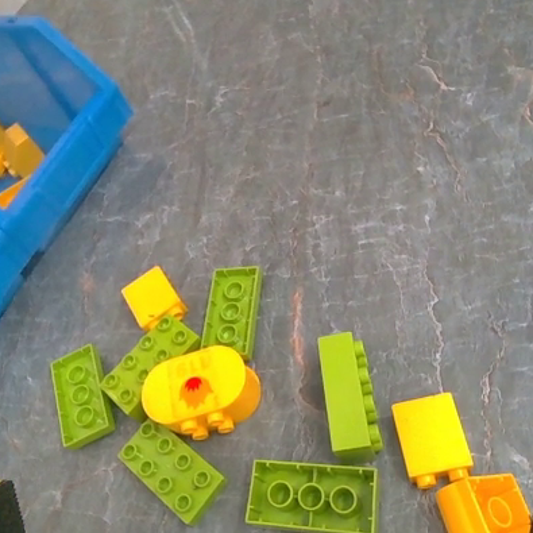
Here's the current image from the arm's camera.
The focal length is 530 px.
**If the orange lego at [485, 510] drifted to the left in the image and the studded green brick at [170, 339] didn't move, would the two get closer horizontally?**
yes

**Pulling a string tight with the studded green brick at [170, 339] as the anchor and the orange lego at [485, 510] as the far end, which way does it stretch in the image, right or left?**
right

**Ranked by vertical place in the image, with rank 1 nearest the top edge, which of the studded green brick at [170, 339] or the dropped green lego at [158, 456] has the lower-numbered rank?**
the studded green brick

